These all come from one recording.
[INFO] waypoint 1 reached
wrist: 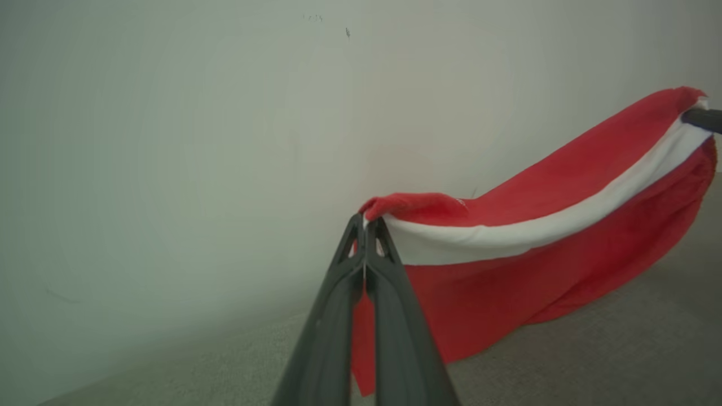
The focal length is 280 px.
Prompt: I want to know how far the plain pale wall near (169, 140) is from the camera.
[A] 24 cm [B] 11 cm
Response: A

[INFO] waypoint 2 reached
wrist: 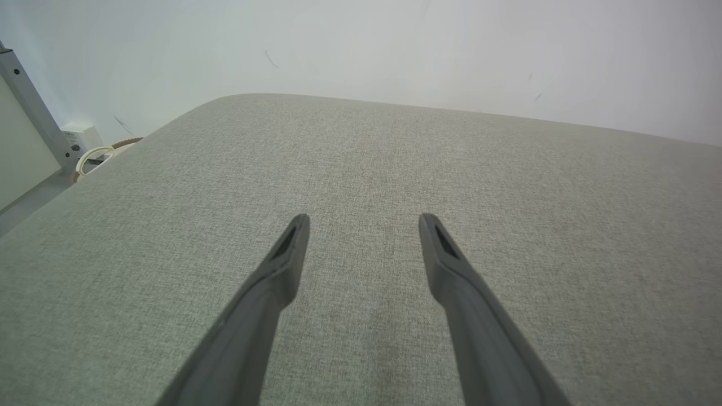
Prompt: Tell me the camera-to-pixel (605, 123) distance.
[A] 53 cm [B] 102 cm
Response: A

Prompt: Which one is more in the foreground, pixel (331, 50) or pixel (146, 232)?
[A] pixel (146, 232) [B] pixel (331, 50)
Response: A

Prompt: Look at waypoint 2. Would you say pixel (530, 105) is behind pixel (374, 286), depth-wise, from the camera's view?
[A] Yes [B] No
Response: A

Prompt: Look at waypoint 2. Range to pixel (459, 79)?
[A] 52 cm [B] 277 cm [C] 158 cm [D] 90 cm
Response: A

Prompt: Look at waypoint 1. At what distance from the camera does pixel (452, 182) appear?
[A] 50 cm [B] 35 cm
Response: B

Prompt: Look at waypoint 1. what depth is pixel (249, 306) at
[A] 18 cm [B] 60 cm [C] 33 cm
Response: C

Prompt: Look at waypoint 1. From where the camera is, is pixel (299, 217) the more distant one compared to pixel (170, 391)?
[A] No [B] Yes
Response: B

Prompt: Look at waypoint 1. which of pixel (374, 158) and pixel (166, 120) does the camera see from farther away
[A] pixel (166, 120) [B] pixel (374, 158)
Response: B

